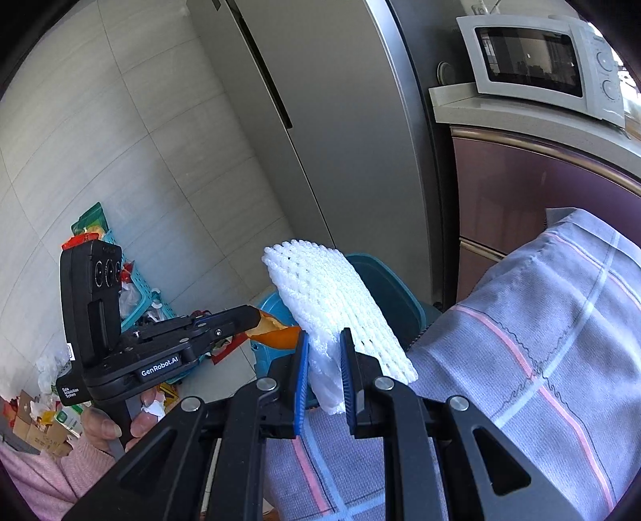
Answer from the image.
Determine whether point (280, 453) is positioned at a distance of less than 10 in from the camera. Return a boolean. true
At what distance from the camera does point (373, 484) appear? Roughly 10.9 cm.
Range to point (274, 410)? Somewhere near 6.8 cm.
